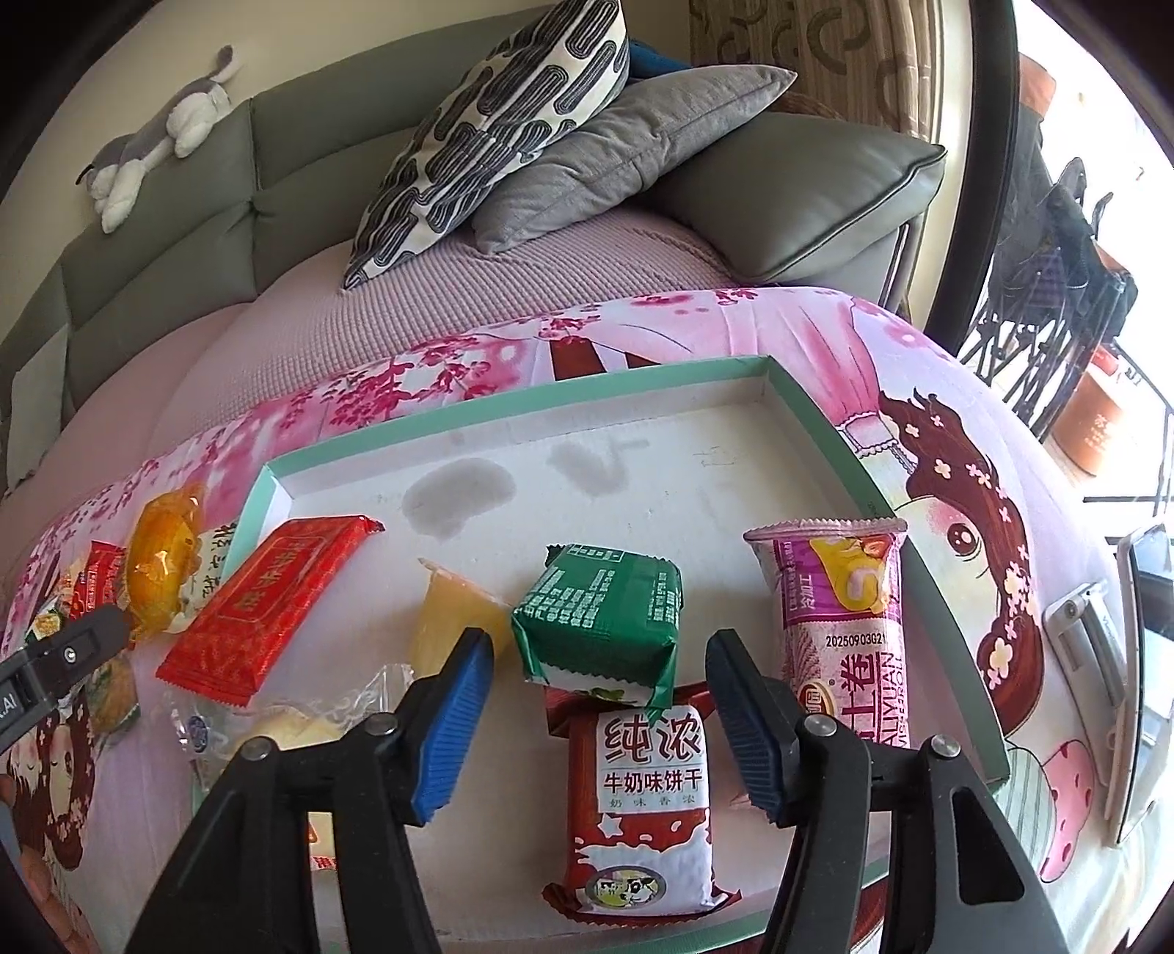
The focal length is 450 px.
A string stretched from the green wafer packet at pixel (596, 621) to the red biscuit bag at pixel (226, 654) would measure 14.2 cm.
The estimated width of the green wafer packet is 3.9 cm.
